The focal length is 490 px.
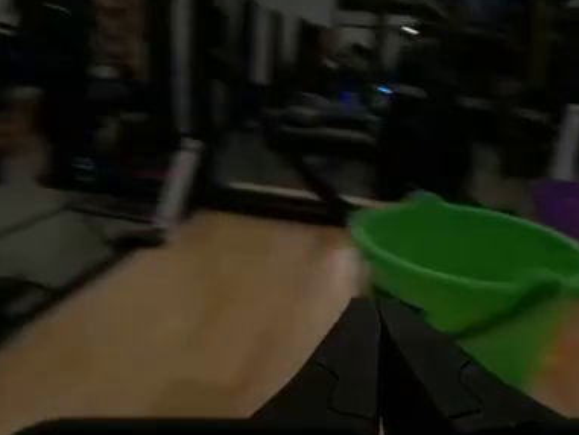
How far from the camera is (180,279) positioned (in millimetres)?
549

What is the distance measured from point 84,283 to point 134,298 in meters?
0.066

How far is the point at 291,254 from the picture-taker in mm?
633

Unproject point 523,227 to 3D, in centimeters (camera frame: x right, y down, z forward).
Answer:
(18.6, 0.8, 37.7)

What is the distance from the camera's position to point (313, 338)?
0.446 m

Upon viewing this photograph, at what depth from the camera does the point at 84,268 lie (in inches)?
21.92

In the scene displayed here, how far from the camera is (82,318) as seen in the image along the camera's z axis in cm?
45.7

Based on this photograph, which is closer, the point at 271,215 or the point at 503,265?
the point at 503,265

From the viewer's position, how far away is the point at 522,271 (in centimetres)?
37.1

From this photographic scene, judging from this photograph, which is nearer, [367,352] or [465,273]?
[367,352]

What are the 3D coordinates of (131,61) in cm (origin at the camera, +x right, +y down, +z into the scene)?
(-117.2, -116.0, 381.5)

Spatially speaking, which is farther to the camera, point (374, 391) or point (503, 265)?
point (503, 265)

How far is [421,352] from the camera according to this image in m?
0.075

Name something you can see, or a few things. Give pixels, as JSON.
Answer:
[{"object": "green bucket", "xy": [479, 269]}]

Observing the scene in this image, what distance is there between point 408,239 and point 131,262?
0.334m

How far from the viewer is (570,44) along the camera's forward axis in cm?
472.8

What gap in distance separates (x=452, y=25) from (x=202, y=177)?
42.3 cm

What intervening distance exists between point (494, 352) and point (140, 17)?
412.5cm
